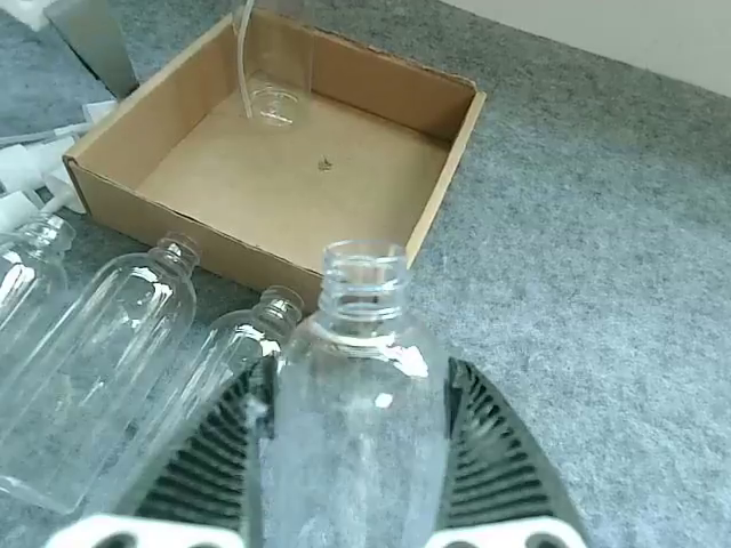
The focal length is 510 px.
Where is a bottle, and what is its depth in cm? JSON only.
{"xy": [356, 451], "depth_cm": 11.2}
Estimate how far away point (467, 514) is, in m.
0.08
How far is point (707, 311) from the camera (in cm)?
27.9
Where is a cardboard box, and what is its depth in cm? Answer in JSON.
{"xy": [178, 162], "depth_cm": 27.6}
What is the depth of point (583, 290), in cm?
27.3
